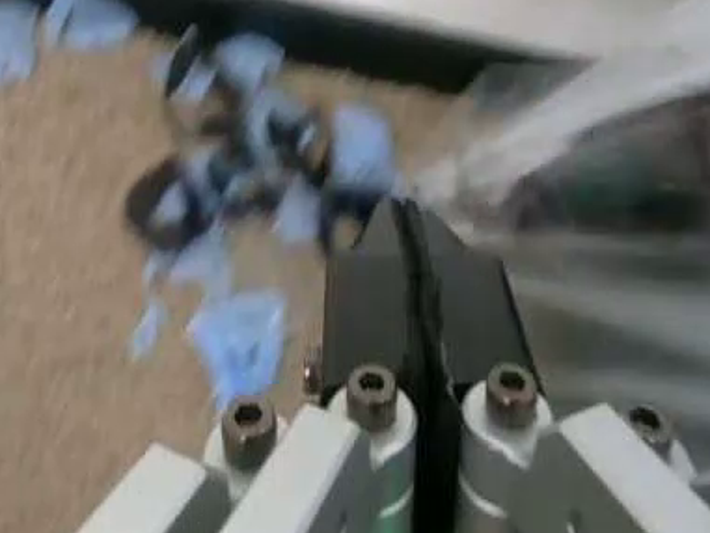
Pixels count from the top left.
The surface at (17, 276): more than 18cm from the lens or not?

yes

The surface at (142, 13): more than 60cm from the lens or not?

no

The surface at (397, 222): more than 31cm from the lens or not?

no

